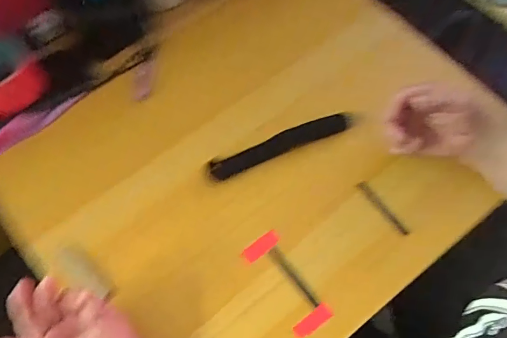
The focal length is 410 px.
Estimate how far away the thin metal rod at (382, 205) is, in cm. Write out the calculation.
Endpoints: (359, 183), (406, 236)
True size ≈ 8.6 cm
Apparent size = √((406 − 359)² + (236 − 183)²) = 71 px
Depth = focal length × true size / apparent size = 410 × 8.6 / 71 = 49.7 cm
